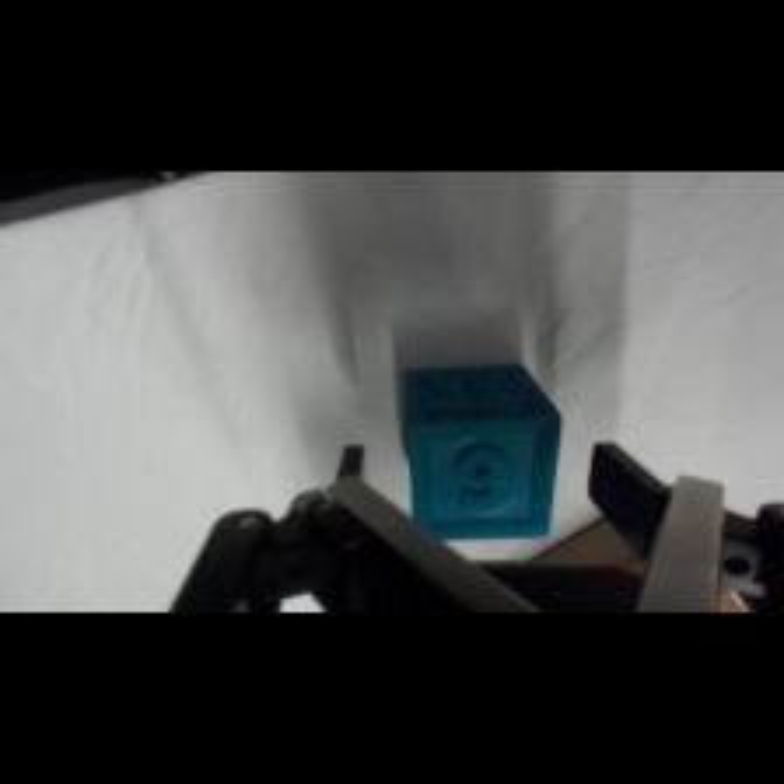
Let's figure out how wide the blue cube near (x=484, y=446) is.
5.5 cm.
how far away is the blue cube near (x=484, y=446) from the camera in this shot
15.9 cm.
